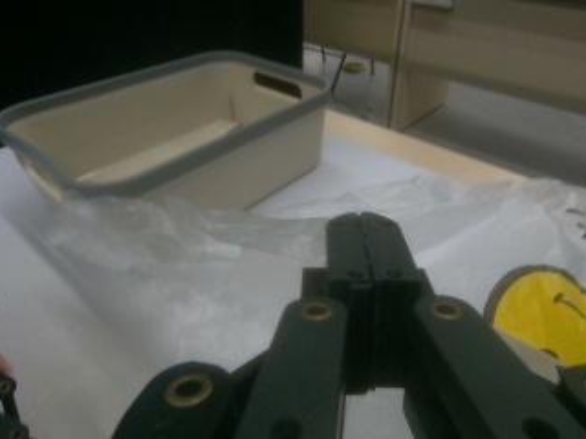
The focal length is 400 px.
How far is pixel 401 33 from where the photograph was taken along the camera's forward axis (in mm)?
1652

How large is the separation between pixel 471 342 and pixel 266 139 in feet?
1.051

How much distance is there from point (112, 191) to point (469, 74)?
1630 mm

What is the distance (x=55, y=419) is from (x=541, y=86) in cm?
167.2

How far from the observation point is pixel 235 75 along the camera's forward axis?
0.510 meters

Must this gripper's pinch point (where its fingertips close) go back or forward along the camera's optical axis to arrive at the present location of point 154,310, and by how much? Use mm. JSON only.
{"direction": "forward", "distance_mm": 190}

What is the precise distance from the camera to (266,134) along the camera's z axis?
358mm

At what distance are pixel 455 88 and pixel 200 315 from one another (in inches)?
97.32

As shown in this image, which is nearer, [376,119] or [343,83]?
[376,119]

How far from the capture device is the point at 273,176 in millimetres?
397

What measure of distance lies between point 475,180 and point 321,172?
0.182 meters

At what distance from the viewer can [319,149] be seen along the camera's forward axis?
439 millimetres

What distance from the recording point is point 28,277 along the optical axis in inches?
13.07

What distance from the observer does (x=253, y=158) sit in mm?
360

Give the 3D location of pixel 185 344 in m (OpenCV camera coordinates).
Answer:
(-0.072, 0.085, 0.277)

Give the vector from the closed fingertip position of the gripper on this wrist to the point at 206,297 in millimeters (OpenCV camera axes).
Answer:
(-83, 52, 196)

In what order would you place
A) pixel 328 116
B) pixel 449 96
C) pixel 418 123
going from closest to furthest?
pixel 328 116
pixel 418 123
pixel 449 96

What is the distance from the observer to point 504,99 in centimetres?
222.9

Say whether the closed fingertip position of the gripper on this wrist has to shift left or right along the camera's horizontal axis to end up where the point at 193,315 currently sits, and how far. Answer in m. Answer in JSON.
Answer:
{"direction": "left", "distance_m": 0.090}

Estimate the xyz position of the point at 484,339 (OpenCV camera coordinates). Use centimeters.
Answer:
(3.0, 1.9, 6.0)

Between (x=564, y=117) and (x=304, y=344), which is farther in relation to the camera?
(x=564, y=117)

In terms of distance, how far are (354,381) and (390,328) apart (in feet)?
0.044

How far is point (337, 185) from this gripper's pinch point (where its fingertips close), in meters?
0.314

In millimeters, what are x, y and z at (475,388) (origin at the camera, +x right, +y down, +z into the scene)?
(24, 22, 50)

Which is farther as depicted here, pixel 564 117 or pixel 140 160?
pixel 564 117

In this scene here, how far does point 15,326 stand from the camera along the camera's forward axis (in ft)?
0.967

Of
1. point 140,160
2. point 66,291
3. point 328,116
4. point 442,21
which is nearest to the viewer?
point 66,291
